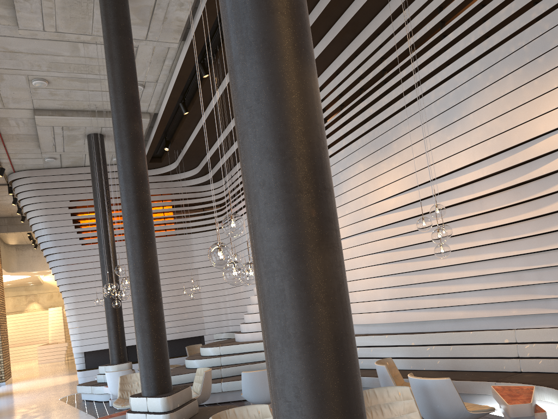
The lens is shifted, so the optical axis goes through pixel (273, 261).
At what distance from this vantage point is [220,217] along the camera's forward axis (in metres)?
14.0

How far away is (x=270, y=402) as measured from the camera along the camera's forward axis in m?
6.46

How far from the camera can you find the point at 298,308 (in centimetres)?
180

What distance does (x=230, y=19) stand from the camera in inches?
77.4

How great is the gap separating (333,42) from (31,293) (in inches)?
1187

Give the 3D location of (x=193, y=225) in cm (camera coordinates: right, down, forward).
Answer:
(-239, -109, 1431)

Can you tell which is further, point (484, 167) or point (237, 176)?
point (237, 176)

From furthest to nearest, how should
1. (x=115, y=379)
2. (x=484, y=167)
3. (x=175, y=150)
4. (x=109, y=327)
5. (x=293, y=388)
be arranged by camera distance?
(x=175, y=150)
(x=109, y=327)
(x=115, y=379)
(x=484, y=167)
(x=293, y=388)

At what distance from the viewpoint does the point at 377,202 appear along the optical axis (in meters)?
7.17

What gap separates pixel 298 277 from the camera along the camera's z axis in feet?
5.94

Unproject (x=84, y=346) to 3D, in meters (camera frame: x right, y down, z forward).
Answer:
(-5.40, 2.43, 13.74)

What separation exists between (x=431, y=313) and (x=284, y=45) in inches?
218

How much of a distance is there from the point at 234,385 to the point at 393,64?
565 centimetres

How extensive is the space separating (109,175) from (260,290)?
13131 millimetres

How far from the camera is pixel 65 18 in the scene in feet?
22.4

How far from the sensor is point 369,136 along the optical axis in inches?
279

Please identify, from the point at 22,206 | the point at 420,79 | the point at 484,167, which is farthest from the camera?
the point at 22,206

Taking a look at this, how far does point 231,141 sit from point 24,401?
26.6ft

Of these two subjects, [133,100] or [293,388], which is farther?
[133,100]

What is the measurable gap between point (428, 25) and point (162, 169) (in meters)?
9.70

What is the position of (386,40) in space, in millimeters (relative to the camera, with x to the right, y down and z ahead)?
(1592, -3102, 6755)

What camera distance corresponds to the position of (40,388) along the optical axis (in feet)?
46.4

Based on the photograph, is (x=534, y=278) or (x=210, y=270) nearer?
(x=534, y=278)
